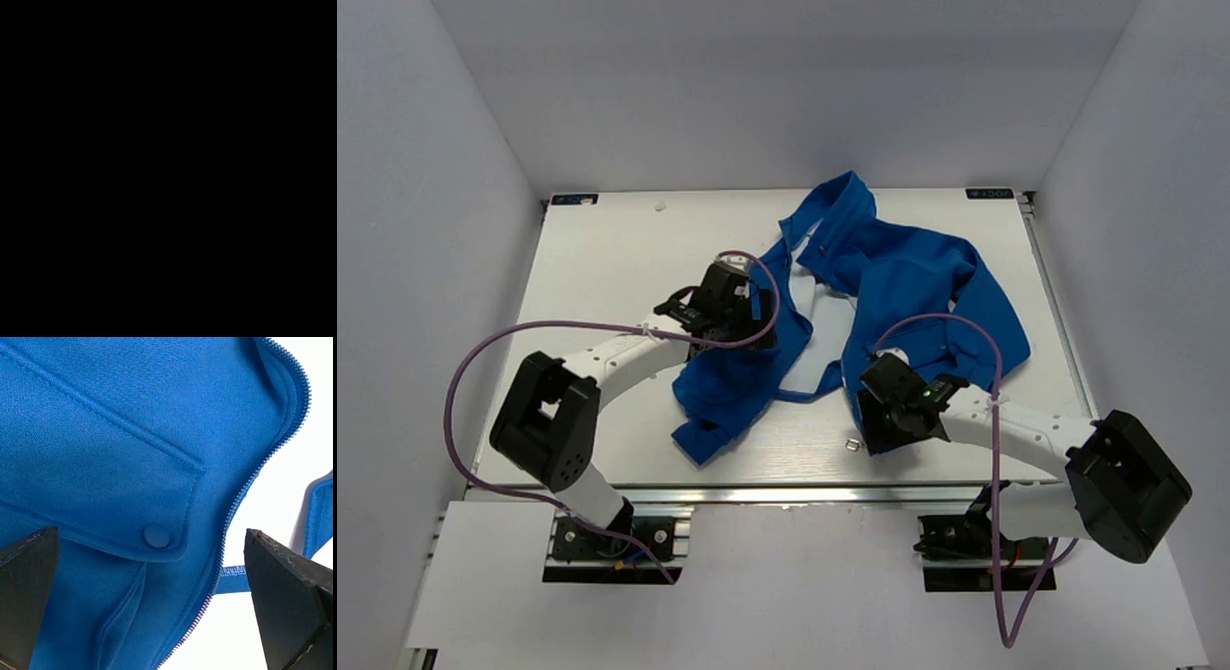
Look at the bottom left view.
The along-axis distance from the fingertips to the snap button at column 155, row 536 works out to 0.024 meters.
